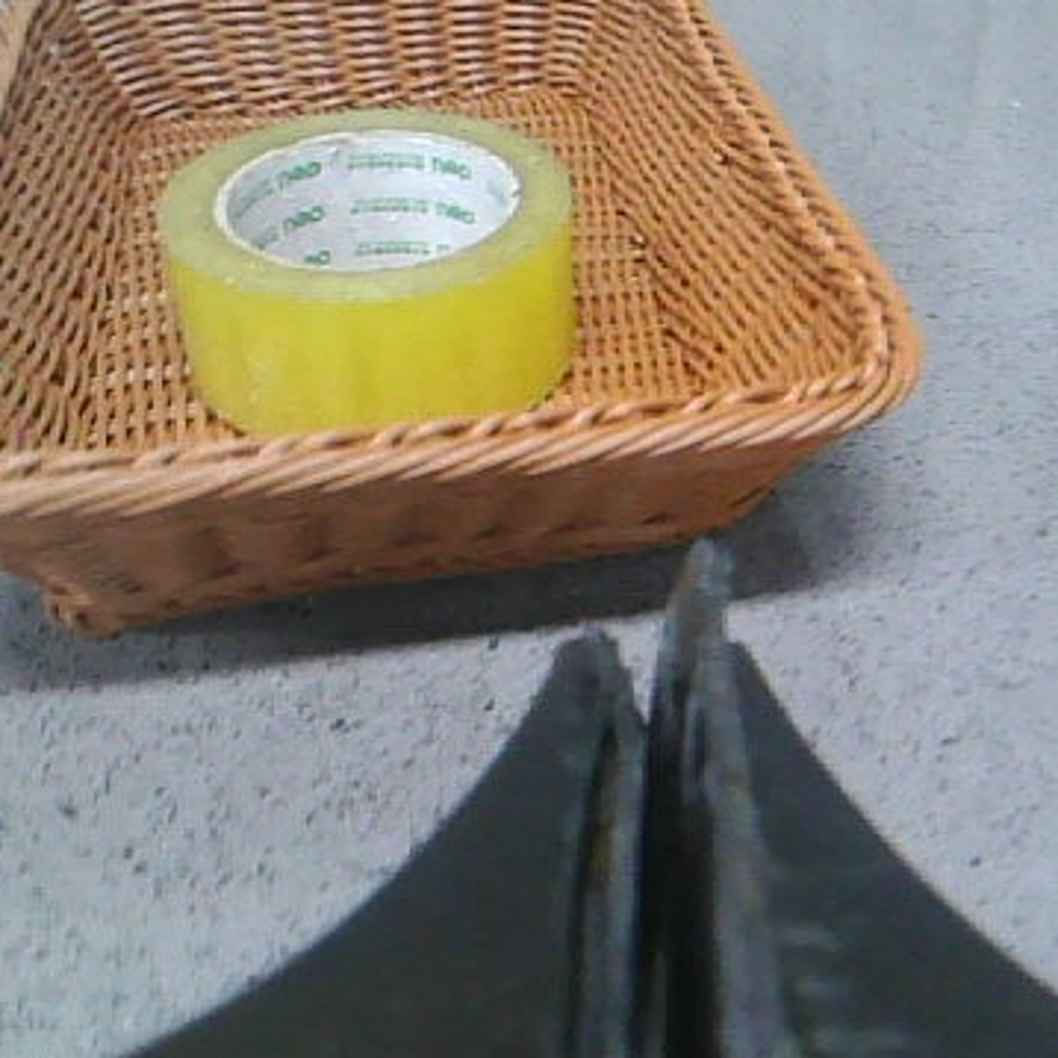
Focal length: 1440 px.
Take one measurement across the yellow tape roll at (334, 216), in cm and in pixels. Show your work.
True size ≈ 10.2 cm
Edge pixels: (173, 290), (569, 246)
Apparent size = √((569 − 173)² + (290 − 246)²) = 398 px
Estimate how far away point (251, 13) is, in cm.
55.9
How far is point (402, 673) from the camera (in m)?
0.338
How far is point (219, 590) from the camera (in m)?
0.343
